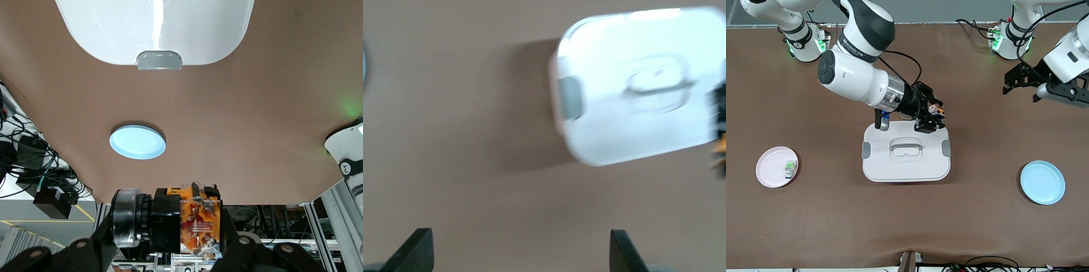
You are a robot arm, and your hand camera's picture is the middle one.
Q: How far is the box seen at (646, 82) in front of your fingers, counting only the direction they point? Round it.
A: Looks like 0.35 m.
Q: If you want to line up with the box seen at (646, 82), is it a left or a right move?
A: Right, I think.
